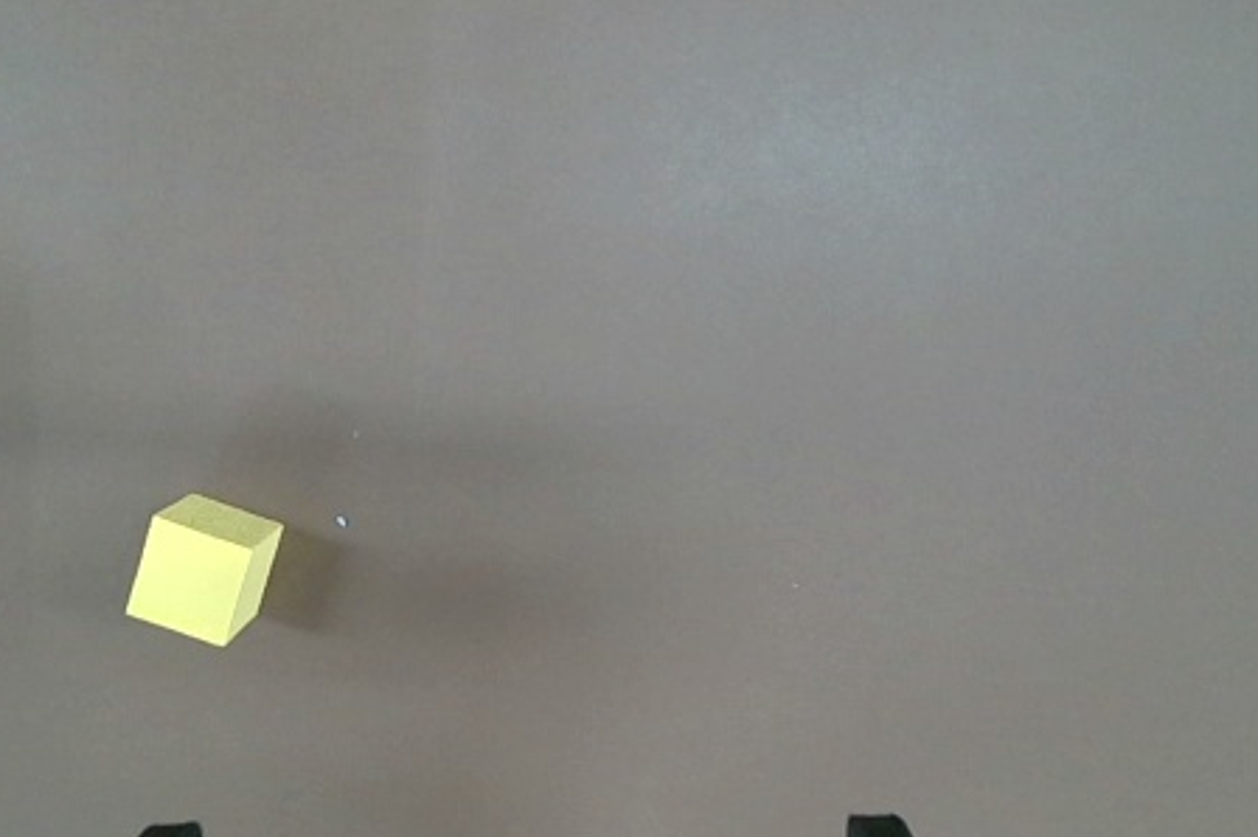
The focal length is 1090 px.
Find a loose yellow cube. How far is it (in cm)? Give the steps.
Pixel: (203, 574)
Edge pixels: (183, 632), (225, 505)
Size in the image = sqrt((225 - 183)^2 + (632 - 505)^2) = 134 px
Real size ≈ 7.9 cm
Distance from the camera = focal length * real size / size in the image = 1090 * 7.9 / 134 = 64.3 cm
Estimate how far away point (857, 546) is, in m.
0.661
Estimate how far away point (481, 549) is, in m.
0.669
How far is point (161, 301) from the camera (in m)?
0.650
